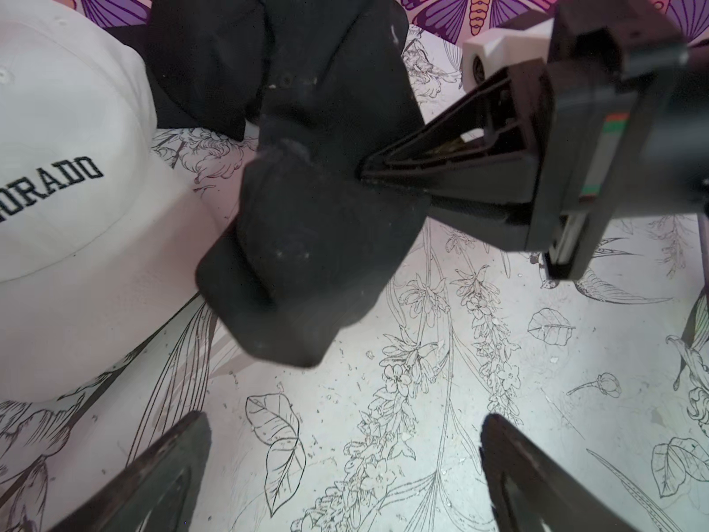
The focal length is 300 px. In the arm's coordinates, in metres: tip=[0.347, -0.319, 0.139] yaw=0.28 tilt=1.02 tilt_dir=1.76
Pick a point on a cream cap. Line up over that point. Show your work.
Cream cap: pixel (27, 183)
Going straight down, the gripper lands at: (319, 442)
Error right in the picture: about -0.182 m
Error up in the picture: about 0.119 m
Picture right, in the arm's axes = (cos(yaw), sin(yaw)) = (cos(0.28), sin(0.28)) = (0.961, 0.276)
Picture up, in the arm's axes = (-sin(yaw), cos(yaw)) = (-0.276, 0.961)
Move = error right * picture right + error up * picture up = -0.182 * (0.961, 0.276) + 0.119 * (-0.276, 0.961) = (-0.208, 0.064) m
Goal = tip + move = (0.347, -0.319) + (-0.208, 0.064) = (0.139, -0.255) m
Distance to move = sqrt((-0.208)^2 + 0.064^2) = 0.218 m
Already lined up (within 0.02 m)? 0.218 >= 0.02, so no
